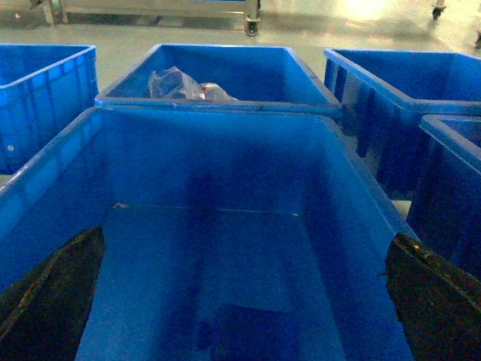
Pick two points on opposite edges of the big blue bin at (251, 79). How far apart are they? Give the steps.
Physical size ≈ 34.8 cm
Edges: (126, 72), (322, 83)
Size in the image = sqrt((322 - 126)^2 + (83 - 72)^2) = 196 px
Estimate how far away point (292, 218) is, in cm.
50.2
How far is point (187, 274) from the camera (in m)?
0.418
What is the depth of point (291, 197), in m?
0.500
